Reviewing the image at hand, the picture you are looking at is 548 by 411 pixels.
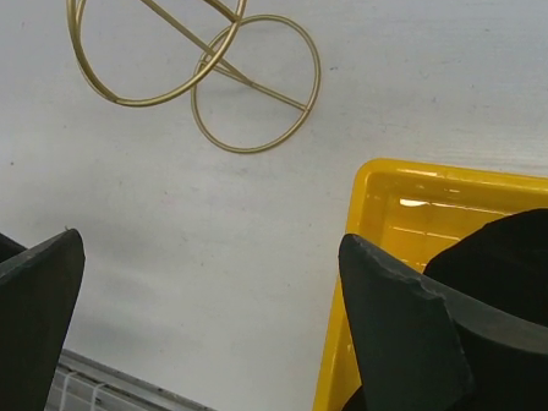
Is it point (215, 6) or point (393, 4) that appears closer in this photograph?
point (215, 6)

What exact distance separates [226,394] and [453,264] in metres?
0.27

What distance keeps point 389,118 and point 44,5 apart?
20.15 inches

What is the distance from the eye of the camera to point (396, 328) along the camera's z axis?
103 mm

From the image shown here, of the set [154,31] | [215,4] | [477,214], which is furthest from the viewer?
[154,31]

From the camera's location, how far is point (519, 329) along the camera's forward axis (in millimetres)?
80

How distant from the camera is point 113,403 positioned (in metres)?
0.52

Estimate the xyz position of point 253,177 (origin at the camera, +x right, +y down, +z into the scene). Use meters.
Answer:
(-0.021, -0.028, 0.477)

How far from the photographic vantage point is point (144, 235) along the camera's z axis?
0.52 meters

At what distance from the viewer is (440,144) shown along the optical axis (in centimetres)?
41.1

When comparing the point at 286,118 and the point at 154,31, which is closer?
the point at 286,118

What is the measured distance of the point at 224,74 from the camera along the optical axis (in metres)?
0.50

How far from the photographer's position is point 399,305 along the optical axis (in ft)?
0.34

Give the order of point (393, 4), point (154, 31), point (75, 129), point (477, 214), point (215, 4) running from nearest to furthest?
1. point (215, 4)
2. point (477, 214)
3. point (393, 4)
4. point (154, 31)
5. point (75, 129)

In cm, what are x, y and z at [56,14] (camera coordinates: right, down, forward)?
(-29.7, -26.3, 62.1)

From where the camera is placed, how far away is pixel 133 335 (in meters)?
0.52

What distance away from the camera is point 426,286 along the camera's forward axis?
102 mm

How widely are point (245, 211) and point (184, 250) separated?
0.08 metres

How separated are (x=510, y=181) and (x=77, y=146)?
0.48 meters

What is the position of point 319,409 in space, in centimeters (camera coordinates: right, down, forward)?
(3.4, 15.3, 36.8)

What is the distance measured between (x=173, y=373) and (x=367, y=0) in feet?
1.36

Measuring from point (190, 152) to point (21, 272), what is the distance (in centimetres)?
41.6

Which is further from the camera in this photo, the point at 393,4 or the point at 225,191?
the point at 225,191
